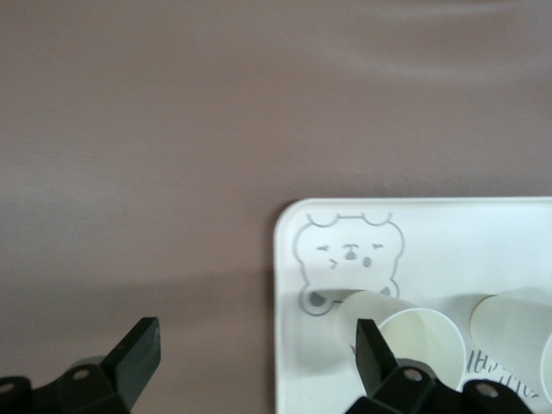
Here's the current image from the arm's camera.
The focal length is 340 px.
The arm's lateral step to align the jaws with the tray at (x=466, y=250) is 18.9cm to the right.
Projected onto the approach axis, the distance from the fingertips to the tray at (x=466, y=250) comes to 15.5cm.
